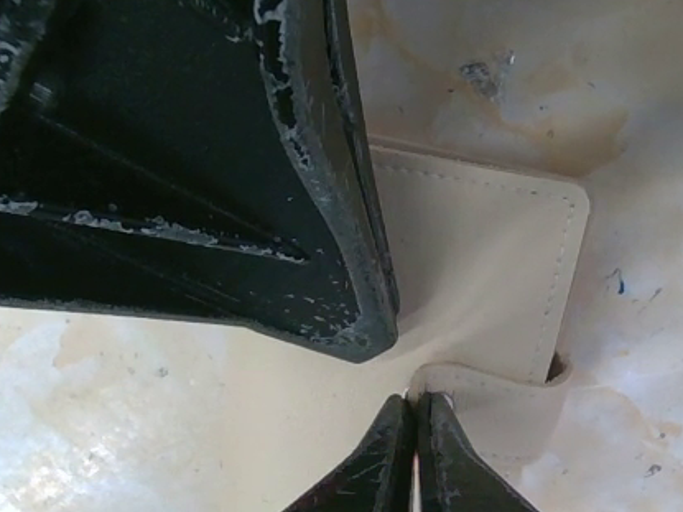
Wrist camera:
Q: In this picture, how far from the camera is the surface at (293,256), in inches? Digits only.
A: 4.5
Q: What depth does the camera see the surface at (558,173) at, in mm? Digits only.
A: 158
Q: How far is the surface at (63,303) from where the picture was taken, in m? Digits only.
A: 0.114
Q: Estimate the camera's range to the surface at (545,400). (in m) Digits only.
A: 0.148
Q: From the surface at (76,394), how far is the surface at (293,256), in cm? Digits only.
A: 11.5
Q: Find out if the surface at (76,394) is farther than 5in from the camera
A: Yes
